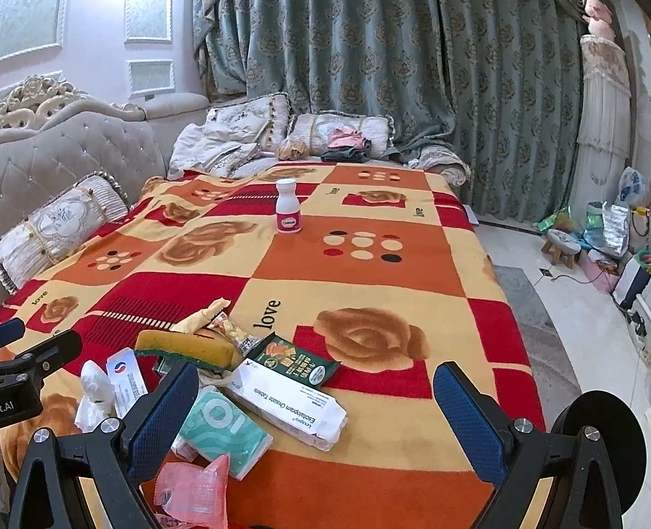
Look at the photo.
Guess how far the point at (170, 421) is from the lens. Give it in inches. Depth: 3.0 inches.
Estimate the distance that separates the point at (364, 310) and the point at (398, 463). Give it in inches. It comes to 8.1 inches.
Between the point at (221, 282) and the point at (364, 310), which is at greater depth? Looks like the point at (221, 282).
